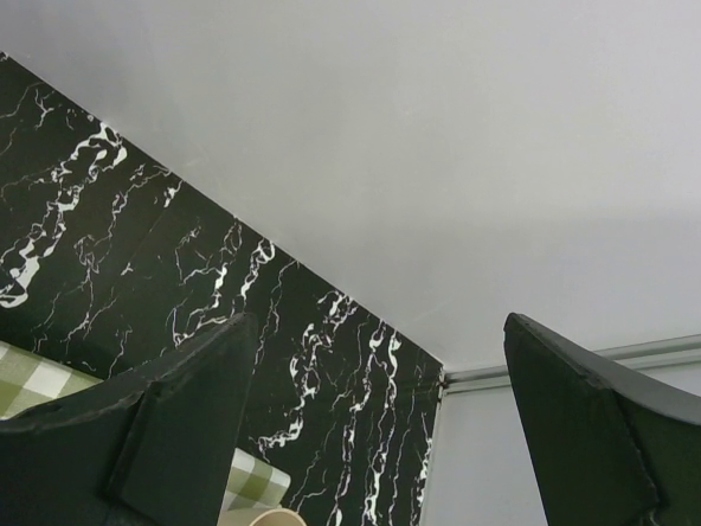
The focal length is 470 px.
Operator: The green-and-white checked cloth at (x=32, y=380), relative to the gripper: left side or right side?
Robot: left
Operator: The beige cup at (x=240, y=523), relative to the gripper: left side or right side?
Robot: left
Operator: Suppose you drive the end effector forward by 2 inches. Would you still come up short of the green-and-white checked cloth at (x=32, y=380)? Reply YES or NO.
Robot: YES
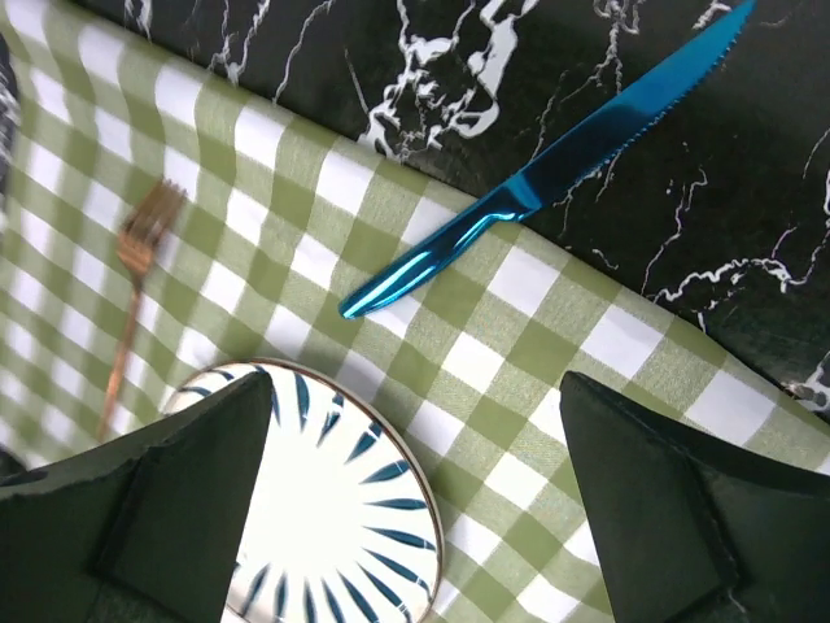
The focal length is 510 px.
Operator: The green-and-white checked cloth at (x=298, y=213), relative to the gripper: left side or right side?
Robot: left
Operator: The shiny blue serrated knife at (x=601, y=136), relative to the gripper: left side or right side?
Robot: right
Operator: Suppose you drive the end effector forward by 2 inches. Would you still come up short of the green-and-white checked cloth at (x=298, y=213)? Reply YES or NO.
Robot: YES
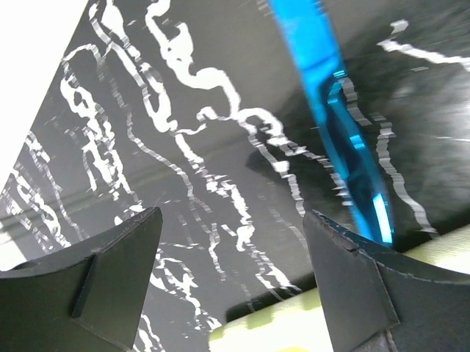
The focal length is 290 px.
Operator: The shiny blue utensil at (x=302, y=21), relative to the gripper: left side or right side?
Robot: right
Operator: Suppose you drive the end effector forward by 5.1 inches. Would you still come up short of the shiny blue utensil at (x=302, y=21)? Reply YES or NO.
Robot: NO
